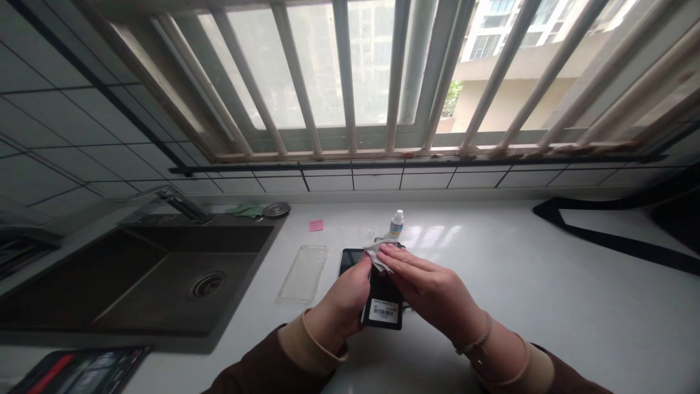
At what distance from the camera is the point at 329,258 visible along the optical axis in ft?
1.38

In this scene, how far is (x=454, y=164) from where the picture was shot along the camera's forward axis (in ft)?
1.61

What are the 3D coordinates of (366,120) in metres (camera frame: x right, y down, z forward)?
(0.036, -0.324, 0.552)

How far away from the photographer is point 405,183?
55.5 centimetres

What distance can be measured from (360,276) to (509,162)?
0.56 m

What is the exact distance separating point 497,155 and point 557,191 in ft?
0.87

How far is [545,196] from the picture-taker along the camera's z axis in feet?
1.76

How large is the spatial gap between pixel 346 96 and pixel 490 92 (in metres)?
0.30

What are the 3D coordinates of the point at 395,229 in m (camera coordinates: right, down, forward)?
(0.102, 0.105, 0.442)

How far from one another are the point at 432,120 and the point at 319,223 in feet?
1.53

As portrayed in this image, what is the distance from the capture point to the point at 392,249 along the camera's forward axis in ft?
0.98

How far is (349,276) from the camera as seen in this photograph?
0.847 ft

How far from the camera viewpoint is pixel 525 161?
0.48 m

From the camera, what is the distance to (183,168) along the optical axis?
0.52 metres

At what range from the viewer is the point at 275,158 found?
502 millimetres

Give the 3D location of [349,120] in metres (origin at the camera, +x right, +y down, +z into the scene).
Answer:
(-0.014, -0.247, 0.422)

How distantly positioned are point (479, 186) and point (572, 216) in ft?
0.74

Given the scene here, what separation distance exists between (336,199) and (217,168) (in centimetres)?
37.8
